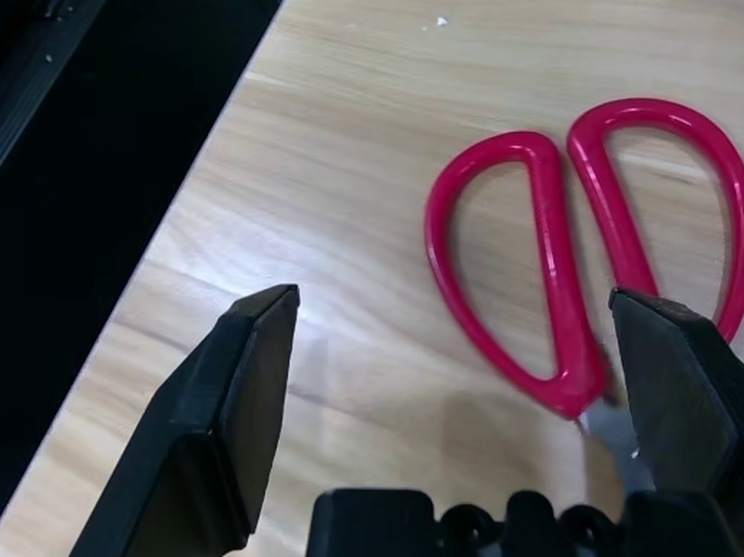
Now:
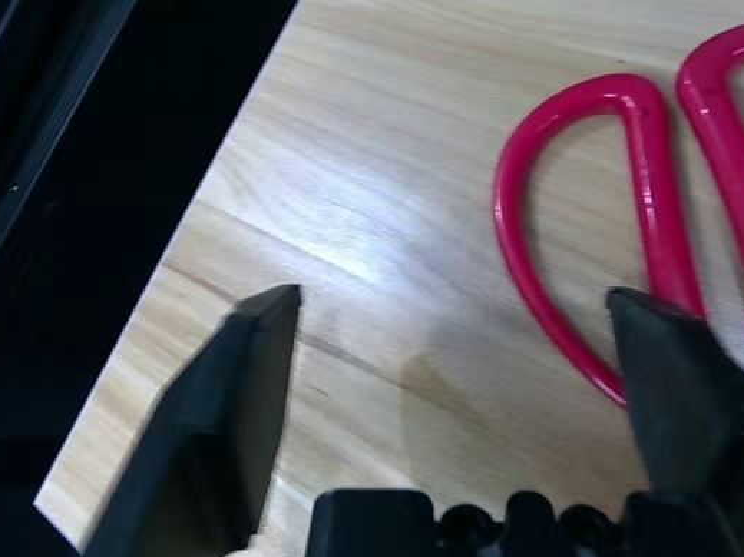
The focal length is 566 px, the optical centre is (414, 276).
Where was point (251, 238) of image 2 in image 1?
[200, 292]
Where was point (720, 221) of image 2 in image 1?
[594, 257]
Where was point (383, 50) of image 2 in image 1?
[315, 127]
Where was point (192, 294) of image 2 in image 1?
[144, 346]
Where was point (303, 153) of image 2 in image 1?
[246, 216]
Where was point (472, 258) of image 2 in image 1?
[401, 298]
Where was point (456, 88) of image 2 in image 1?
[380, 157]
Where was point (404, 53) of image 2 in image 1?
[334, 129]
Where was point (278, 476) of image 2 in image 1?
hidden
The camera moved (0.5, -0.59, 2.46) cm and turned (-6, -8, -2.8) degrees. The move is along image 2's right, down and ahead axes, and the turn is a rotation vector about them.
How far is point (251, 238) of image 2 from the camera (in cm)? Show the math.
Same point in image 1: (200, 292)
Lens distortion: small
Corrected for the turn = (200, 292) rotated by (6, 8, 2.8) degrees = (287, 225)
Shift in x = 287 - 251 = 36 px
Pixels from centre = 287 - 414 = -127 px
Depth = (focal length × move right - pixels from centre × move ahead) / shift = (566 × 0.5 - (-127) × 2.46) / 36 = (283 - (-312.42)) / 36 = 595.42 / 36 = 16.5 cm
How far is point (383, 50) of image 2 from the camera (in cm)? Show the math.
Same point in image 1: (315, 127)
Lens distortion: small
Corrected for the turn = (315, 127) rotated by (6, 8, 2.8) degrees = (402, 61)
Shift in x = 402 - 383 = 19 px
Pixels from centre = 402 - 414 = -12 px
Depth = (focal length × move right - pixels from centre × move ahead) / shift = (566 × 0.5 - (-12) × 2.46) / 19 = (283 - (-29.52)) / 19 = 312.52 / 19 = 16.4 cm
